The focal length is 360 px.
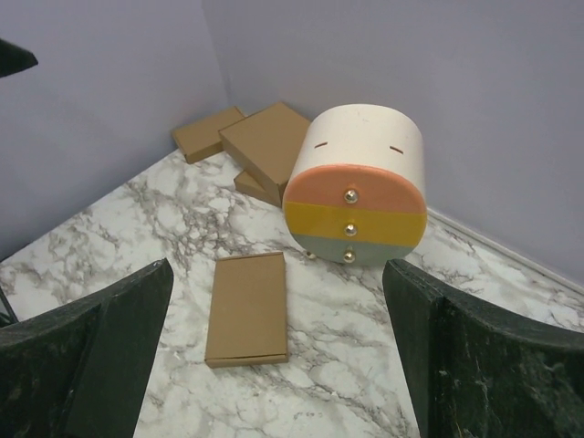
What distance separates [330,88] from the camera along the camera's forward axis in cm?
77.0

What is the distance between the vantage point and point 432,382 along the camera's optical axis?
0.331 ft

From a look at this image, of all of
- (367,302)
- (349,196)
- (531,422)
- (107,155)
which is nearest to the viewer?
(531,422)

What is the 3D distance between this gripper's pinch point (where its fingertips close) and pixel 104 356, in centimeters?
7.2

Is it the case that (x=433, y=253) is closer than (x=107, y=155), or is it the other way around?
(x=433, y=253)

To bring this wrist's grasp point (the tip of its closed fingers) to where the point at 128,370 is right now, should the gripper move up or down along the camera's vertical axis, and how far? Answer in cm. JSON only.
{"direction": "down", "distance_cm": 2.7}

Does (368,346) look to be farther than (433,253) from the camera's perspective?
No

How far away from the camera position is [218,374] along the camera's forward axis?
1.928 ft

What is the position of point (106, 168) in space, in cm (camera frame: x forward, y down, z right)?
(92.0, -13.5, -48.3)

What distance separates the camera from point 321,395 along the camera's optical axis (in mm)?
551

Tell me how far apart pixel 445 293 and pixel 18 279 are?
3.015 ft

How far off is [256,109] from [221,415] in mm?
780

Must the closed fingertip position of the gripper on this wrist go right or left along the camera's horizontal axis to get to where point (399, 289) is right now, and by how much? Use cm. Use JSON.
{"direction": "right", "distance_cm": 4.5}

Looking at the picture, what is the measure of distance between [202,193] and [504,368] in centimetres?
84.9

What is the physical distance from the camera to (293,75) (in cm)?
82.9

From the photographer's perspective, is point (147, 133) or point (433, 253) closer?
point (433, 253)

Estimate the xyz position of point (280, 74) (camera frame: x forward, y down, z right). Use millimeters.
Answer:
(858, -351, -32)

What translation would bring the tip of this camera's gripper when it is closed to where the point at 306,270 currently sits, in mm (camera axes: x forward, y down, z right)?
(549, 78, 31)

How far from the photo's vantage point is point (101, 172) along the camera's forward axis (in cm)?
91.5

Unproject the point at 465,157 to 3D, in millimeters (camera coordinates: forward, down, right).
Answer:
(636, -113, 306)

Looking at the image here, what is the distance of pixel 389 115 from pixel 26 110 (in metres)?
0.729

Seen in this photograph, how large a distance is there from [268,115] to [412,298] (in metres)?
0.828

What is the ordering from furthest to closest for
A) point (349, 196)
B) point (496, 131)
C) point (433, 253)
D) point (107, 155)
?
1. point (107, 155)
2. point (433, 253)
3. point (496, 131)
4. point (349, 196)

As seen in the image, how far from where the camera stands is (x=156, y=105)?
3.076ft

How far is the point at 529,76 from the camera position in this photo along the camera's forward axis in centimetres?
48.8

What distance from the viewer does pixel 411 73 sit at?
0.614 metres

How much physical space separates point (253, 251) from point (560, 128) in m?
0.554
